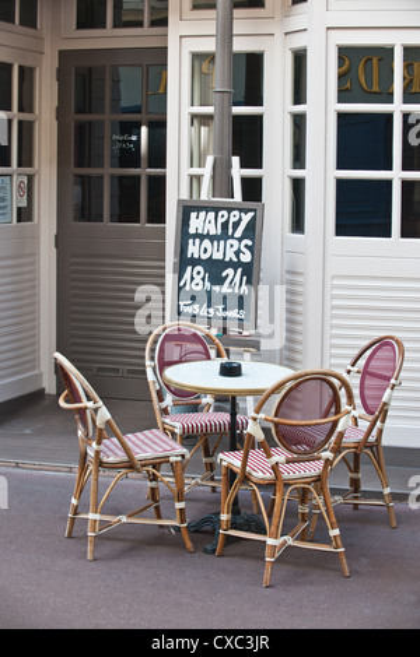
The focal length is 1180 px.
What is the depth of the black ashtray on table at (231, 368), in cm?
600.8
